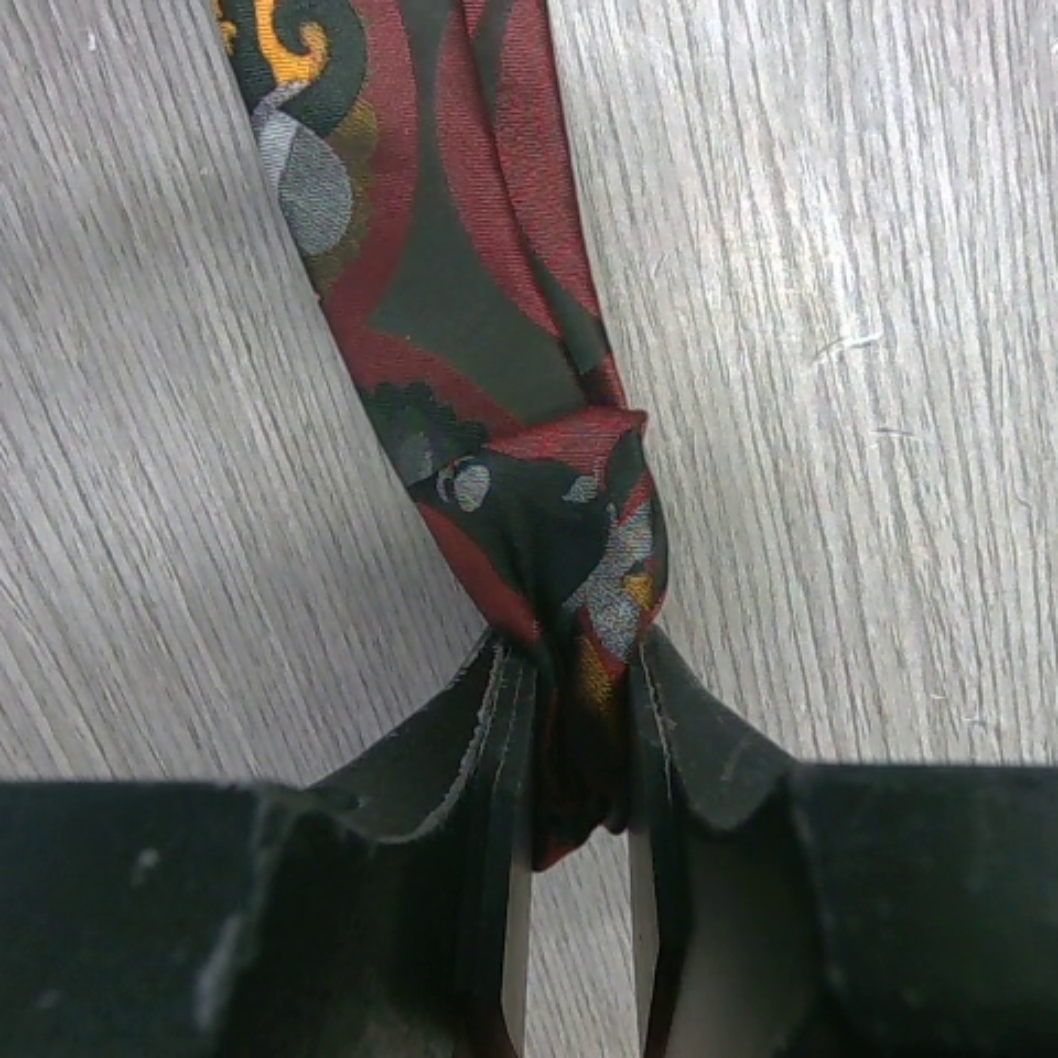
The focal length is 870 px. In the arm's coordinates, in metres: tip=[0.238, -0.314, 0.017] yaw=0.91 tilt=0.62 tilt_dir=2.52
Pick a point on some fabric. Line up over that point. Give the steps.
Fabric: pixel (404, 115)
Where the gripper would land: (580, 639)
Gap right in the image ~ -0.024 m
Gap up in the image ~ 0.081 m
Image right, in the arm's axes = (cos(yaw), sin(yaw)) = (cos(0.91), sin(0.91)) = (0.614, 0.790)
Image up, in the arm's axes = (-sin(yaw), cos(yaw)) = (-0.790, 0.614)
Move = gap right * image right + gap up * image up = -0.024 * (0.614, 0.790) + 0.081 * (-0.790, 0.614) = (-0.079, 0.031) m
Goal = tip + move = (0.238, -0.314) + (-0.079, 0.031) = (0.159, -0.283) m
Length of the move = sqrt((-0.079)**2 + 0.031**2) = 0.085 m
Already lined up (within 0.02 m)? 0.085 >= 0.02, so no
